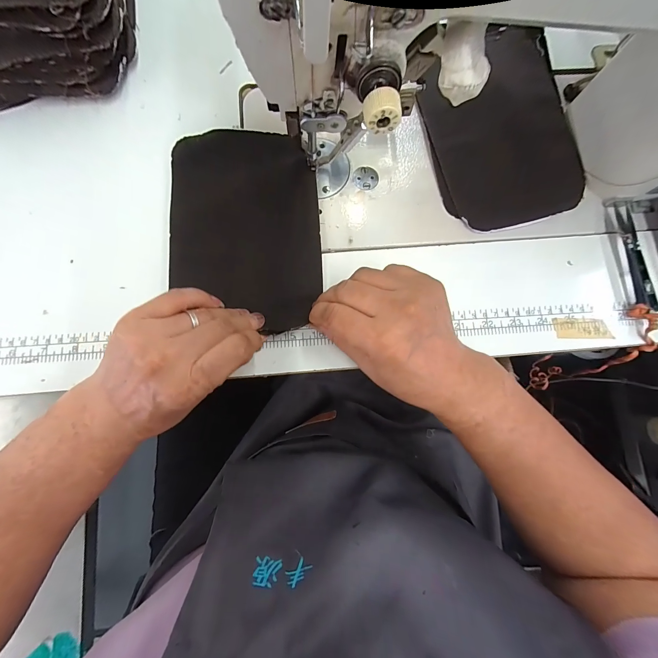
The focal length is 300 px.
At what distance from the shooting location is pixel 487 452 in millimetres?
220

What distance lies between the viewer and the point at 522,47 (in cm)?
30.6

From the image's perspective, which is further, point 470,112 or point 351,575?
point 470,112

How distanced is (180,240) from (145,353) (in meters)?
0.133

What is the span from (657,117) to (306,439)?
0.424 m

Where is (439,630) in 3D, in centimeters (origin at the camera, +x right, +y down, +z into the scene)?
(6.0, 16.4, 16.3)

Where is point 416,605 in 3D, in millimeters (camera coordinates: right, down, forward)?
(50, 158, 172)

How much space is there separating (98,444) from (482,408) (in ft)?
0.850

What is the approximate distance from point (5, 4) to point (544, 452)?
20.58 inches

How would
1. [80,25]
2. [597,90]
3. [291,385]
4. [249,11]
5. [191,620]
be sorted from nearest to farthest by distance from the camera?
1. [249,11]
2. [191,620]
3. [80,25]
4. [597,90]
5. [291,385]

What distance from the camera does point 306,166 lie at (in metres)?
0.285

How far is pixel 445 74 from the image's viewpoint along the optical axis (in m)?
0.153

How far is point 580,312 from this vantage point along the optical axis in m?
0.271

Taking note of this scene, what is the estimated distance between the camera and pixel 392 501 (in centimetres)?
23.3

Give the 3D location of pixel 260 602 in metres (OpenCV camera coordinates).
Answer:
(-0.041, 0.164, 0.180)

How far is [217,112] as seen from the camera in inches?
11.69

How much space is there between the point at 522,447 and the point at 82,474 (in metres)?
0.295

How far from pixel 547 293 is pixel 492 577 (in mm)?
228

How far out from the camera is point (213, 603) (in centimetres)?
17.6

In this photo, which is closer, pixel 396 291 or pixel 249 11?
pixel 249 11

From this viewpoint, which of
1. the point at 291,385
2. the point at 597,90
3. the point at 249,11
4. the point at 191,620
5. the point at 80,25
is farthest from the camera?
the point at 291,385

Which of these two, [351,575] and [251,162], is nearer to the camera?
[351,575]

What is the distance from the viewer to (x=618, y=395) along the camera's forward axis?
0.772 m
